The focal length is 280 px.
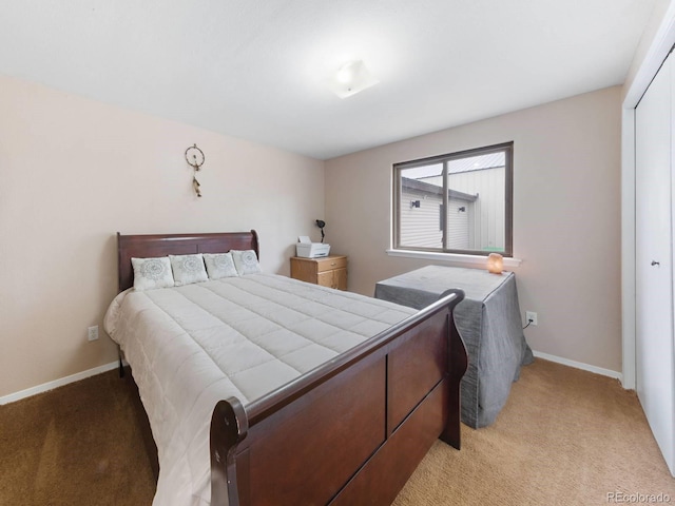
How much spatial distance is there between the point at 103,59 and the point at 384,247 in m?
3.12

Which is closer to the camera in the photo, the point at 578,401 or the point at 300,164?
the point at 578,401

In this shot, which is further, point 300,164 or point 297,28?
point 300,164

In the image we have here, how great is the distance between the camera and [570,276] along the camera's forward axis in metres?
2.38

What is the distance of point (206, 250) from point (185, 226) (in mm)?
330

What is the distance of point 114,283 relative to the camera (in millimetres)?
2500

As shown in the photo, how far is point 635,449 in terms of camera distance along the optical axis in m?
1.51

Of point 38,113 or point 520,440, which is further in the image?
point 38,113

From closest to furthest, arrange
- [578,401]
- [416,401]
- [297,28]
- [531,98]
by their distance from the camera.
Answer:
[416,401], [297,28], [578,401], [531,98]

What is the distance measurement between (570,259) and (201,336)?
9.44ft

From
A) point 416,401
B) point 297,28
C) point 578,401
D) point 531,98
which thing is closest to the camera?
point 416,401

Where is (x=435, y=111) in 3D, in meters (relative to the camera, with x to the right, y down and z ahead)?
(0.92, -1.34, 2.61)

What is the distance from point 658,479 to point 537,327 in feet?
4.26

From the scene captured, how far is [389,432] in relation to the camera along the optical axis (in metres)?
1.13

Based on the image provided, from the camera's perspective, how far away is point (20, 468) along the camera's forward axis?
1.44m

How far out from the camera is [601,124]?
7.22ft

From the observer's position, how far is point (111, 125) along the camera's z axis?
2.42 m

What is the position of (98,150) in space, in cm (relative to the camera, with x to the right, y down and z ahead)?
(-205, -88, 237)

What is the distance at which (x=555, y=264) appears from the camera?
2.44 m

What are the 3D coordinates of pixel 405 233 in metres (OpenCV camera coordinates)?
(0.91, -0.26, 3.67)

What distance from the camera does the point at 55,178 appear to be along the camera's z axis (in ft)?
7.14

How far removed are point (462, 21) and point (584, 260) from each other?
2088mm

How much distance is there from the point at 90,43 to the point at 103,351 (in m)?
2.35
